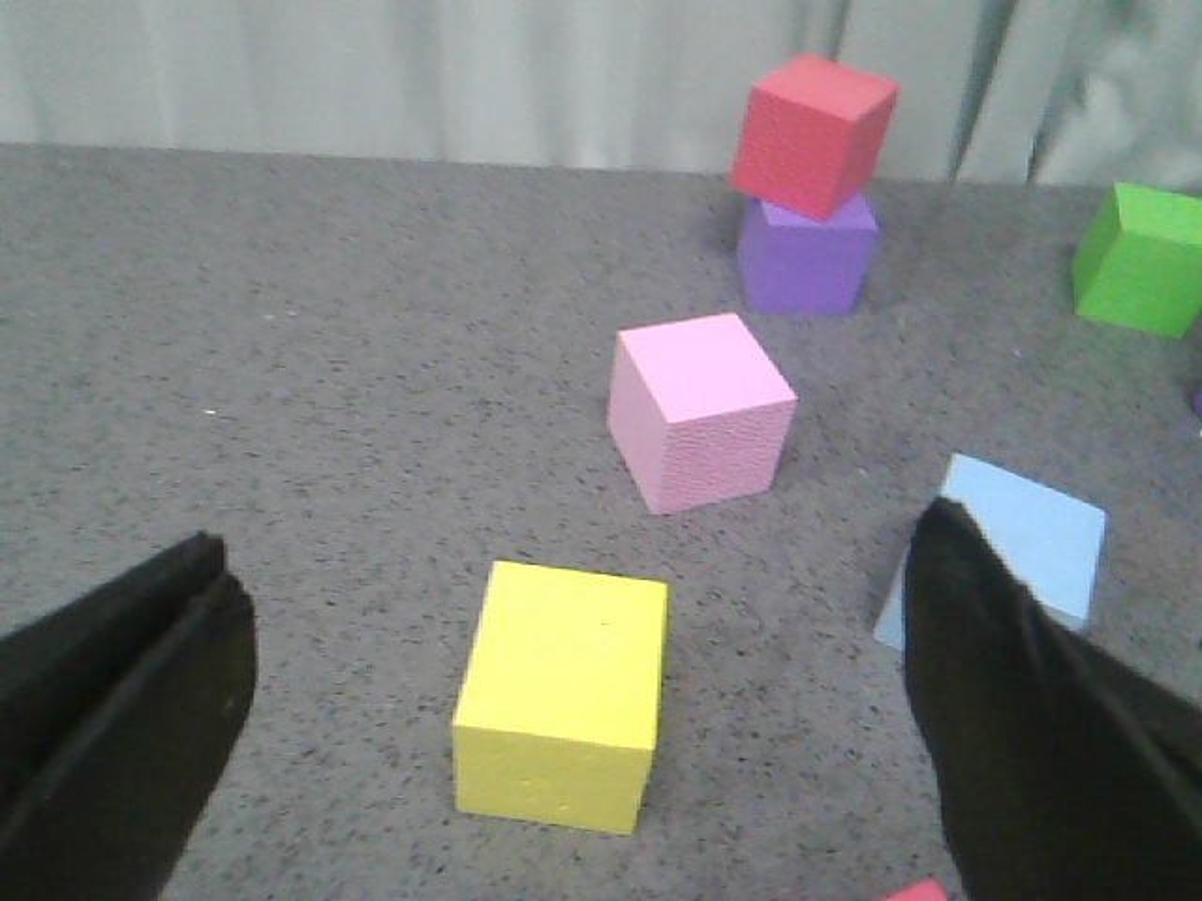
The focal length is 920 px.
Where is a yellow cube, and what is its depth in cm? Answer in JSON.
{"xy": [556, 714], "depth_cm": 27.7}
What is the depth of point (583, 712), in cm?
27.8
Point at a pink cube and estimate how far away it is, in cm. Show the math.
Location: (703, 404)
Opposite edges: (686, 321), (718, 500)
Apparent span = sqrt((718 - 686)^2 + (500 - 321)^2) = 182 px
Real span: about 8.3 cm
Distance from the camera = focal length * real span / apparent span = 920 * 8.3 / 182 = 42.0 cm
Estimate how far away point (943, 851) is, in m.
0.32
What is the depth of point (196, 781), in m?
0.09
